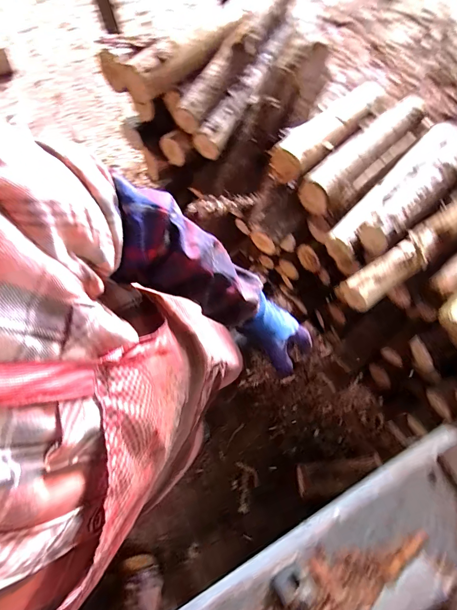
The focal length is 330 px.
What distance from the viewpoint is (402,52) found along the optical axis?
1.75 meters

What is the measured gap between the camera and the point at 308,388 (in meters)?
1.32

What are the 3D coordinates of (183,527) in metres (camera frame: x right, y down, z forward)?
(-0.166, 0.828, 1.237)

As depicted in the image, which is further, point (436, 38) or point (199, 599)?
point (436, 38)

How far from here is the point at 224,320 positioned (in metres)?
0.44

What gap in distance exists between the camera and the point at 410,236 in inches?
29.08

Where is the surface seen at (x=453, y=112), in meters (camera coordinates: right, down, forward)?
(1.111, -0.950, 1.639)

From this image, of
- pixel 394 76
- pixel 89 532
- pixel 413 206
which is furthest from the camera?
pixel 394 76

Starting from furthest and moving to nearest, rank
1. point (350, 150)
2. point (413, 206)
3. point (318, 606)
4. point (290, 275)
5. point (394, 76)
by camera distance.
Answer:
point (394, 76) → point (290, 275) → point (350, 150) → point (413, 206) → point (318, 606)

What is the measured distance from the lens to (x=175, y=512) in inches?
49.67

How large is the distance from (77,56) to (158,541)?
8.366ft

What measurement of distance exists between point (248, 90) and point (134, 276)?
0.75 metres

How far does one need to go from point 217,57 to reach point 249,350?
0.97m

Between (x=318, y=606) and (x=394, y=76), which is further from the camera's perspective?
(x=394, y=76)

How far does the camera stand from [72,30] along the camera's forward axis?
188.6 centimetres

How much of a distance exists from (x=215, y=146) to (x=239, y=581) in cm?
85.1

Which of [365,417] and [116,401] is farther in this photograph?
[365,417]

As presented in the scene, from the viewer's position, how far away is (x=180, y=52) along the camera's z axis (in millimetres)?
782

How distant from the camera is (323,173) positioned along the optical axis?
2.591 ft

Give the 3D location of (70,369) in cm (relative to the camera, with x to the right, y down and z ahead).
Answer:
(-9.2, 3.8, 19.4)

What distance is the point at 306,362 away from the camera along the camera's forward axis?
132.8cm

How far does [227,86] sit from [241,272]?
0.65 metres

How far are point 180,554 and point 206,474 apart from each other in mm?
273
